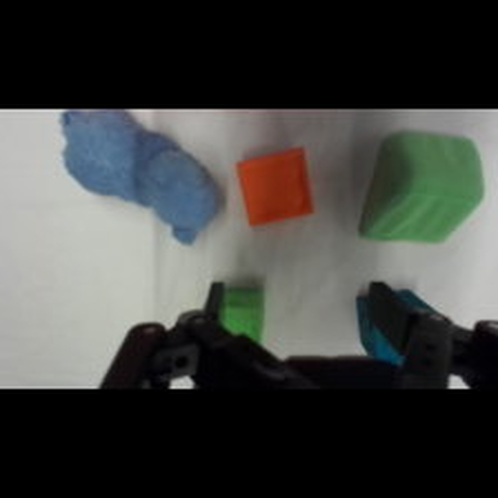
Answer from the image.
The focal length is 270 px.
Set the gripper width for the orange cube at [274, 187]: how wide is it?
Just about 5.3 cm.
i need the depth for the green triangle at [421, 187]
Roughly 21.6 cm.
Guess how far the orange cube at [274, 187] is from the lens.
Approximately 22.5 cm.
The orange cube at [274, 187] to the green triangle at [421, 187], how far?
Approximately 11.7 cm.
